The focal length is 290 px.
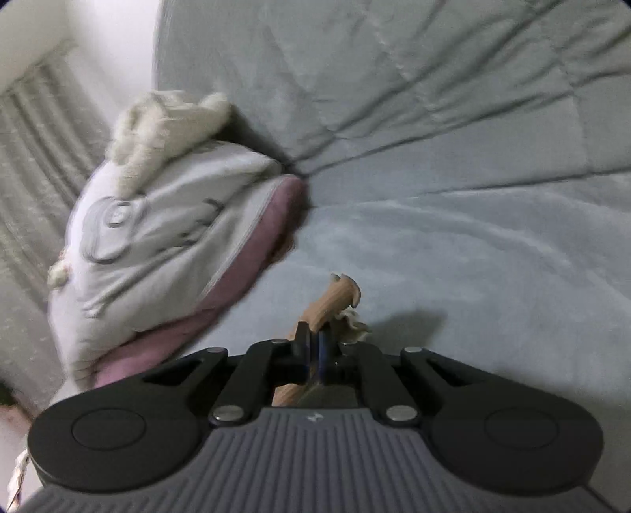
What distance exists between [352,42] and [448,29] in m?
0.101

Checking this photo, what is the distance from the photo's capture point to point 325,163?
387 mm

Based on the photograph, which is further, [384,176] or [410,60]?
[384,176]

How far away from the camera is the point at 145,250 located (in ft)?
1.184

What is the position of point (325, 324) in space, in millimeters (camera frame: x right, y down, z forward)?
(3, 28, 122)

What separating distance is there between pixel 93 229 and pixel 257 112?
322 mm

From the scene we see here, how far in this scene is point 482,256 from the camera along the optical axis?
177 mm

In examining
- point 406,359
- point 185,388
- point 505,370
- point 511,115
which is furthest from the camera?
point 511,115

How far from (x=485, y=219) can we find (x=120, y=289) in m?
0.428

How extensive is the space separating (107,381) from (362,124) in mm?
488

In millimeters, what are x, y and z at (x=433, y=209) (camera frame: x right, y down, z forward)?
(103, -44, 245)

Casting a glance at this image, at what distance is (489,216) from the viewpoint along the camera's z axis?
194 millimetres

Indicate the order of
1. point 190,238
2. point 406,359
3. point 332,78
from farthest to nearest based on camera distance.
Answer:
point 190,238, point 332,78, point 406,359

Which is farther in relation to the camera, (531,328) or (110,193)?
(110,193)

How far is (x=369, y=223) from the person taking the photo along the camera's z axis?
0.304 metres

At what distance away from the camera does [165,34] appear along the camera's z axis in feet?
1.741

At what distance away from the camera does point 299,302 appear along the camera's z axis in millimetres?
285

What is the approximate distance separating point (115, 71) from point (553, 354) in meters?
2.447

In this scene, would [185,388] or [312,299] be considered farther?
[312,299]

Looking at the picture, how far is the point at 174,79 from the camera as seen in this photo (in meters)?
0.663

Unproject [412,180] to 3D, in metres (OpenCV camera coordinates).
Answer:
(0.094, -0.077, 0.274)

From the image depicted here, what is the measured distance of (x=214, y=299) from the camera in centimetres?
37.9

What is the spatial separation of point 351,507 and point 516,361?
124 millimetres
